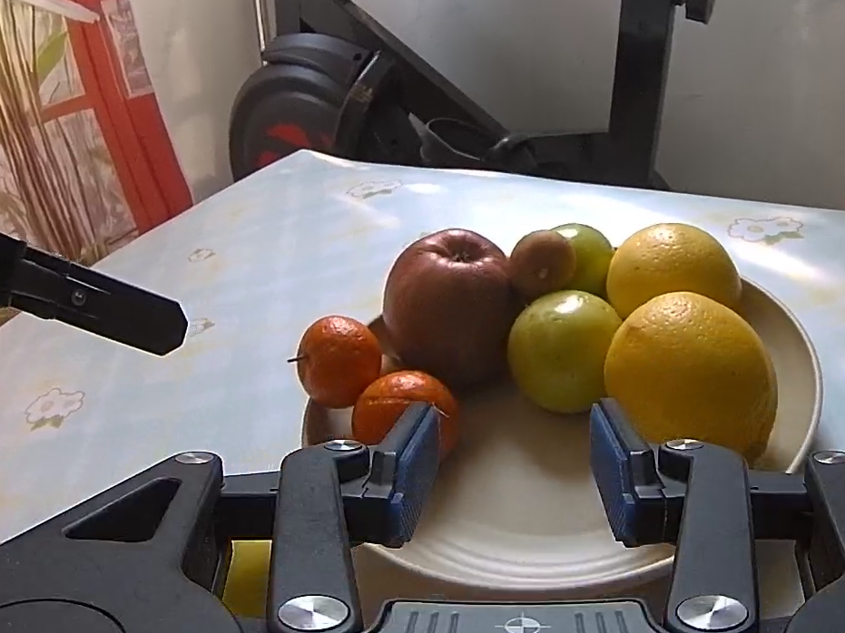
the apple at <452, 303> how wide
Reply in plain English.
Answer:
The apple at <452, 303>: about 5.5 cm.
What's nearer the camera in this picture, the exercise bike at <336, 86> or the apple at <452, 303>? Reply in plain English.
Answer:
That would be the apple.
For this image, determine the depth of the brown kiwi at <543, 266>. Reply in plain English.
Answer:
Roughly 26.9 cm.
